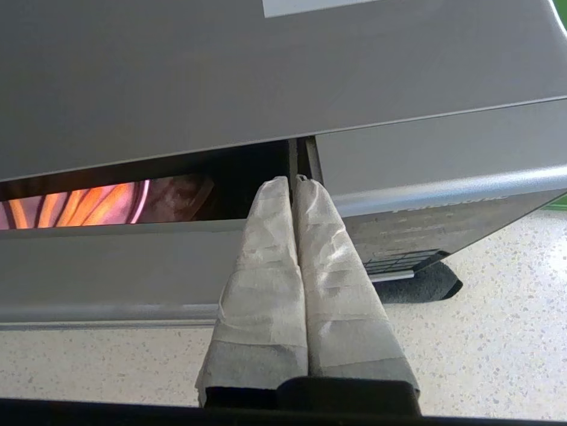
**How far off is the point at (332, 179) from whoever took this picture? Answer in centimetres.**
I'd estimate 13.7 centimetres.

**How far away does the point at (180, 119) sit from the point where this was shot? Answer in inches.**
Depth: 6.1 inches.

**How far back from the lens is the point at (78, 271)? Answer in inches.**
5.7 inches.

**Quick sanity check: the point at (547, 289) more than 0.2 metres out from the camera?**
yes

